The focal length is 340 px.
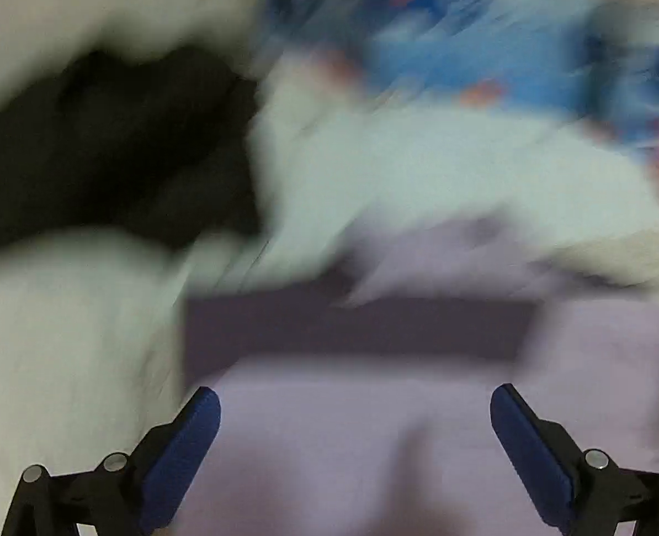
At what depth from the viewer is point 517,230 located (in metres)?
0.329

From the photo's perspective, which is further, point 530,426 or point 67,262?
point 67,262

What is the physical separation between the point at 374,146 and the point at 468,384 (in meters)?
0.400

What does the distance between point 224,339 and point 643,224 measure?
2.297ft

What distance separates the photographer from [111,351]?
24.5 cm

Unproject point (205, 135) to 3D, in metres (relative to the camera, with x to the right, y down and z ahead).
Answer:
(-0.158, -0.168, 0.389)

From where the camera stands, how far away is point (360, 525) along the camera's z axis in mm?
163

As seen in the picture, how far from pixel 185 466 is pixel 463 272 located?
29.6 cm

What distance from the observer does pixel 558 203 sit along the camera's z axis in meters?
0.446

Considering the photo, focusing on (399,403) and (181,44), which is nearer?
(399,403)

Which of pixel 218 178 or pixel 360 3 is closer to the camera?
pixel 218 178

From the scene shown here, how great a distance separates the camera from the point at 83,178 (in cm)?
26.5

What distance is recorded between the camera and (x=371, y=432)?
208 millimetres

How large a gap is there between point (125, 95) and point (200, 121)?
0.103 metres

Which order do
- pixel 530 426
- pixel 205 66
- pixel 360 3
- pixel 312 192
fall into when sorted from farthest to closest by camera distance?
pixel 360 3, pixel 312 192, pixel 205 66, pixel 530 426

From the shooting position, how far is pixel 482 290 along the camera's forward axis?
0.986 ft

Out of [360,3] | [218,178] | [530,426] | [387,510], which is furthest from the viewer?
[360,3]

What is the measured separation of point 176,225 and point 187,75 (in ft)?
0.559

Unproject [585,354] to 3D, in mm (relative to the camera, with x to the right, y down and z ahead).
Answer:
(234, 75, 240)

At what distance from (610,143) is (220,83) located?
2.650 feet

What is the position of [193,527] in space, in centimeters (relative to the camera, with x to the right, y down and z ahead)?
(-10.1, 17.8, 17.4)

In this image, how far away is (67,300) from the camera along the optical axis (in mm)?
241

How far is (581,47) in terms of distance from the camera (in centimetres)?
57.3
